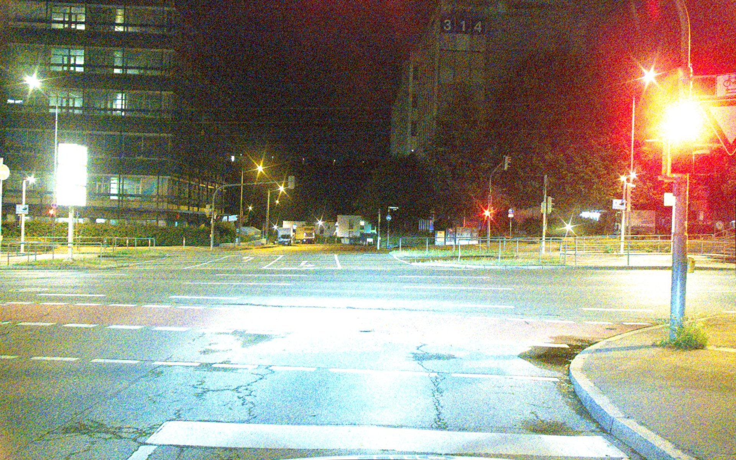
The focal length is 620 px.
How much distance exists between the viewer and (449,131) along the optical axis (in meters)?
53.2

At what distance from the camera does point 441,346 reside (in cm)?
853

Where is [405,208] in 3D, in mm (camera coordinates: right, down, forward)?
(2993, -1606, 58078)

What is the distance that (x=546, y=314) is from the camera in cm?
1221

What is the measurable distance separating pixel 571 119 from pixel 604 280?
3688 centimetres

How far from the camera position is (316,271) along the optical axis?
879 inches

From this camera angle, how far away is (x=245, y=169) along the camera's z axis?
68025 mm

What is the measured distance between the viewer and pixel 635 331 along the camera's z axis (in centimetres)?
1027

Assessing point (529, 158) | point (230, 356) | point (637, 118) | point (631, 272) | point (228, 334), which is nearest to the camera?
point (230, 356)

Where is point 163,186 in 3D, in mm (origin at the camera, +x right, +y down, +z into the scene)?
(-20061, -3556, 58885)

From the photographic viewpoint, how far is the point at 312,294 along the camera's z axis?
48.5ft

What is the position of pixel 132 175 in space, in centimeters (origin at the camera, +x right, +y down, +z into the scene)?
(-2305, -463, 5909)

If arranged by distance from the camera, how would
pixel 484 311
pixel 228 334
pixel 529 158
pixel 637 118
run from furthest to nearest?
pixel 529 158 → pixel 637 118 → pixel 484 311 → pixel 228 334

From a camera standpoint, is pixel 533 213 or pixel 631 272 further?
pixel 533 213

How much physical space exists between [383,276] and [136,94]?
46972mm

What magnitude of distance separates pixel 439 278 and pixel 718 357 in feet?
40.0

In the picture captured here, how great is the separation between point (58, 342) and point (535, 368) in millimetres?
6148

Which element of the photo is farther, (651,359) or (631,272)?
(631,272)

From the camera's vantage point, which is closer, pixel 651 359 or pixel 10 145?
pixel 651 359

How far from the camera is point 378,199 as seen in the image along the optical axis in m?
58.8

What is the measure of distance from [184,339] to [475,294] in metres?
8.50

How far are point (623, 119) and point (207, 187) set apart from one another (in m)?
44.3

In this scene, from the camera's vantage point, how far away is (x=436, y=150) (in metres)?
63.4
